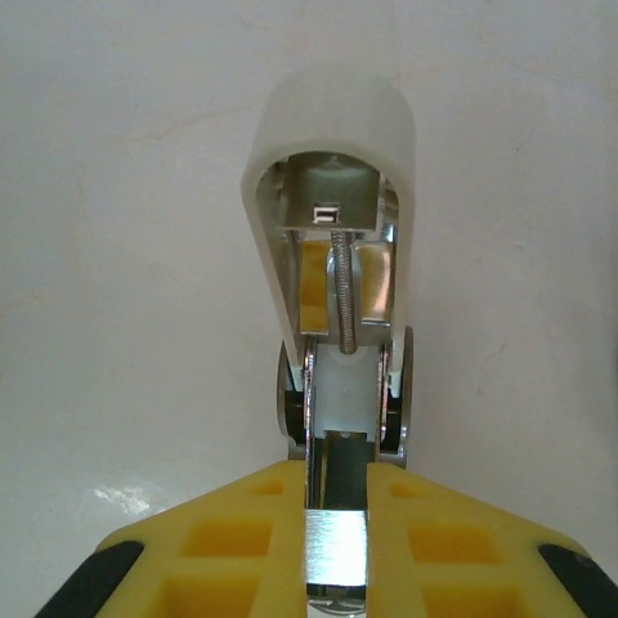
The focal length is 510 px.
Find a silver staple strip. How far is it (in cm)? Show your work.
Location: (335, 551)
Endpoints: (336, 510), (336, 586)
Size in pixels = 586 − 510 = 76 px
Physical size ≈ 1.2 cm
Depth = focal length × physical size ÷ size in pixels = 510 × 1.2 ÷ 76 = 8.1 cm
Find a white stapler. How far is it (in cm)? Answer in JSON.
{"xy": [332, 142], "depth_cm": 5.6}
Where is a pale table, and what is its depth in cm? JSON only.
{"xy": [77, 258], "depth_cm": 13.4}
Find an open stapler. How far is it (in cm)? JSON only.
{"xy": [330, 168], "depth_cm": 6.4}
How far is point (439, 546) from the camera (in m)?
0.07
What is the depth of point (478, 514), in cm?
7.1
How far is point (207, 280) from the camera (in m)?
0.13
